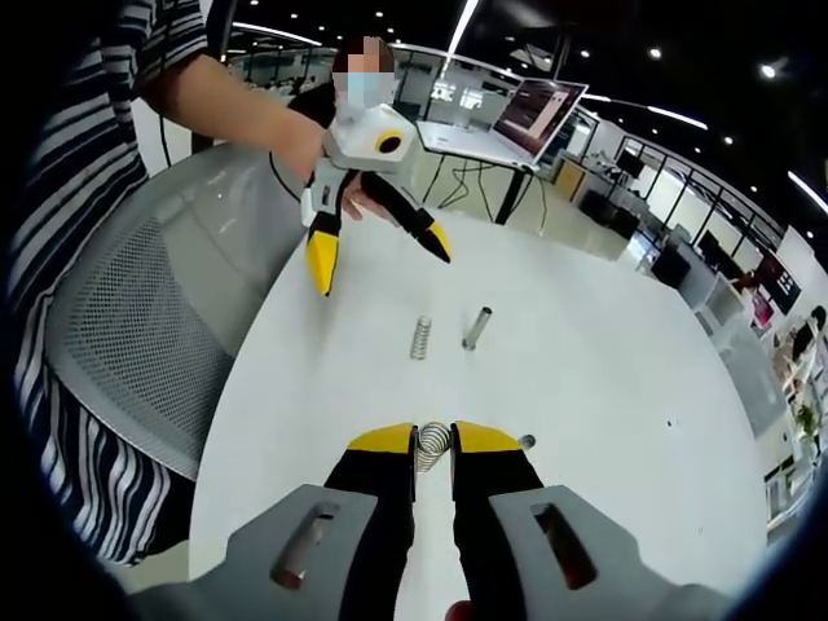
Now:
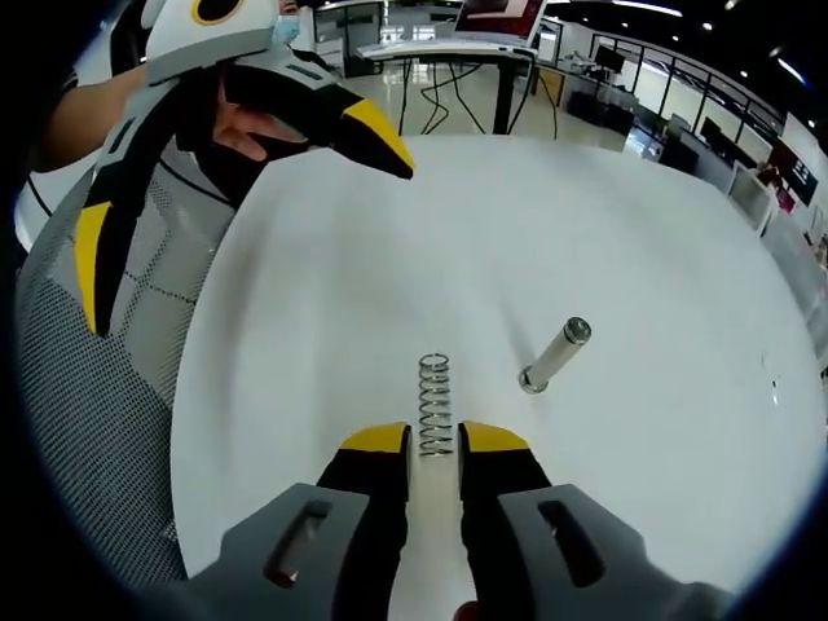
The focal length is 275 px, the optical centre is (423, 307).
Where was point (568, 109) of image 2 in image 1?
[580, 205]
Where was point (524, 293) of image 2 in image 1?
[477, 313]
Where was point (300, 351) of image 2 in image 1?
[362, 306]
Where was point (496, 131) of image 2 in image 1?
[497, 219]
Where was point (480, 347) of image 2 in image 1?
[449, 327]
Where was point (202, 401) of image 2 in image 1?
[292, 314]
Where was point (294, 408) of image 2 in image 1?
[355, 327]
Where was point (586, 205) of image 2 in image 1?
[534, 282]
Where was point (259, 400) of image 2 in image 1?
[334, 320]
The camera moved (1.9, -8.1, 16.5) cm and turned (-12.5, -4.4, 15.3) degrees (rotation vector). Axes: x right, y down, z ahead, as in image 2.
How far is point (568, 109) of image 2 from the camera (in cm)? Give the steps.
Same point in image 1: (580, 205)
Lens distortion: too large to triangulate
Depth ≈ 311.4 cm
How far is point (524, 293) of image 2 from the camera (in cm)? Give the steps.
Same point in image 1: (477, 313)
Lens distortion: small
Without the rotation = (477, 313) rotated by (12.5, 4.4, -15.3) degrees = (492, 234)
Parallax in y = 234 − 293 = -59 px
Pixels from centre = 234 − 307 = -73 px
Depth = (focal length × move down − pixels from centre × move ahead) / parallax = (275 × (-8.1) − (-73) × 16.5) / (-59) = (-2227.5 − (-1204.5)) / (-59) = -1023 / (-59) = 17.3 cm
